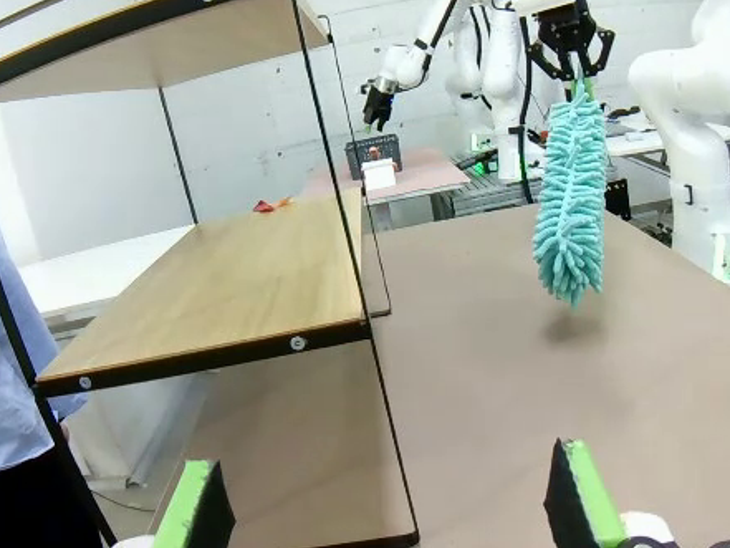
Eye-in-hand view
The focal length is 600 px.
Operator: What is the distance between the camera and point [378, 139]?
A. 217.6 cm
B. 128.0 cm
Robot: A
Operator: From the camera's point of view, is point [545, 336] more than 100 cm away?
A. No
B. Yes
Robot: A
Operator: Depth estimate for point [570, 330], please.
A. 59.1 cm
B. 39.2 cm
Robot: A
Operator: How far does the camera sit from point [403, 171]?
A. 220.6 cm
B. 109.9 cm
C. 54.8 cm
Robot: A
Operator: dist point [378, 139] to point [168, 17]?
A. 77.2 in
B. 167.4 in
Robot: A
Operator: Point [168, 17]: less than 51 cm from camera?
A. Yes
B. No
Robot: A
